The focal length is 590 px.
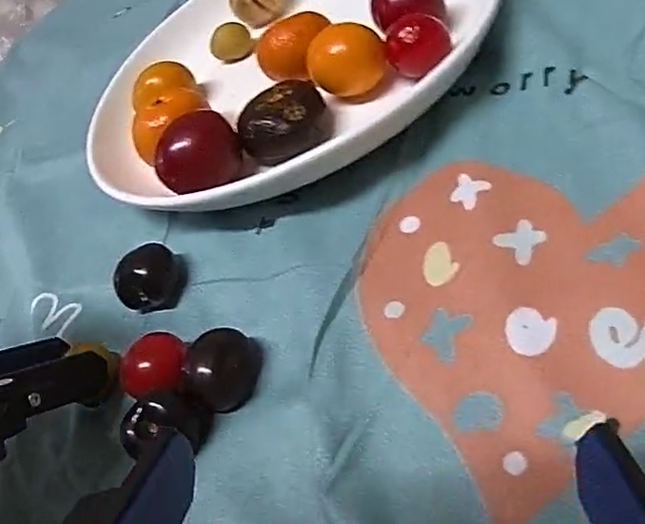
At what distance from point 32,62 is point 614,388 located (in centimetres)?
66.6

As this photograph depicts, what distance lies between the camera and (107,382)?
0.238m

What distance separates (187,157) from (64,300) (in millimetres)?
116

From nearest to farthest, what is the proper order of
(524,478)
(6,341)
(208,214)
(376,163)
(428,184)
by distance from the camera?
(524,478) < (428,184) < (376,163) < (208,214) < (6,341)

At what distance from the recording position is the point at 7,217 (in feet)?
1.287

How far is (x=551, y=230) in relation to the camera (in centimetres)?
19.4

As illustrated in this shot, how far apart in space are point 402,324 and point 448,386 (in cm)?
3.0

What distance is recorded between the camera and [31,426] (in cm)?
26.0

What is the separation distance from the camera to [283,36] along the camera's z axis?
0.287 meters

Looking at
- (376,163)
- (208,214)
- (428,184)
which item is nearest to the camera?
(428,184)

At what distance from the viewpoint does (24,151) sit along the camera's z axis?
446mm

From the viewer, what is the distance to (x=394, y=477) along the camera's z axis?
0.171 m

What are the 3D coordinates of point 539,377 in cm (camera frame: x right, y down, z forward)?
(6.6, 3.5, 16.7)

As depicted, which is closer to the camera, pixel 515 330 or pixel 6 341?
pixel 515 330

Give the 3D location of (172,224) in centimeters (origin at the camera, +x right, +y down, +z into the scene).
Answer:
(-7.7, -1.9, 29.4)

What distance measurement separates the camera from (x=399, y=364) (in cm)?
19.2

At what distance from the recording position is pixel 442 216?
220 millimetres

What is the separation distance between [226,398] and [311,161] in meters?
0.096

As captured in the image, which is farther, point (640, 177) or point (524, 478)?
point (640, 177)

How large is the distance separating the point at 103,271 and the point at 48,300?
4.4 centimetres

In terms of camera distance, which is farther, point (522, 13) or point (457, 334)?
point (522, 13)

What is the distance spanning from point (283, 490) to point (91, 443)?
0.334 ft

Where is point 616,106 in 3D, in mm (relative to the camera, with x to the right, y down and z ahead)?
(116, -63, 206)
